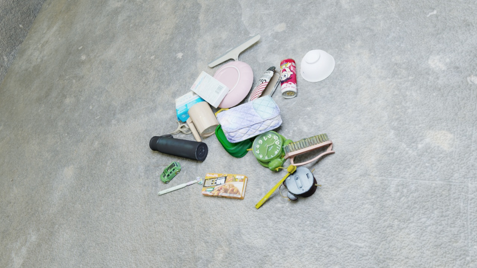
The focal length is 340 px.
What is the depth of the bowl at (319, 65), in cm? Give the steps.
Edge pixels: (300, 65), (334, 65)
True size parallel to the image plane ≈ 11.4 cm
Apparent size = 334 - 300 = 34 px
Depth = focal length × true size / apparent size = 340 × 11.4 / 34 = 114.0 cm
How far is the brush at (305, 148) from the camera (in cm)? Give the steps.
Edge pixels: (284, 157), (332, 141)
True size parallel to the image plane ≈ 14.8 cm
Apparent size = √((332 - 284)² + (157 - 141)²) = 51 px
Depth = focal length × true size / apparent size = 340 × 14.8 / 51 = 98.7 cm
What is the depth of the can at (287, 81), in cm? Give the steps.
Edge pixels: (287, 58), (289, 98)
True size parallel to the image plane ≈ 13.5 cm
Apparent size = √((289 - 287)² + (98 - 58)²) = 40 px
Depth = focal length × true size / apparent size = 340 × 13.5 / 40 = 114.8 cm
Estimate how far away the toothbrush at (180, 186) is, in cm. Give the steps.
Edge pixels: (158, 191), (202, 179)
True size parallel to the image plane ≈ 16.1 cm
Apparent size = √((202 - 158)² + (191 - 179)²) = 46 px
Depth = focal length × true size / apparent size = 340 × 16.1 / 46 = 119.0 cm
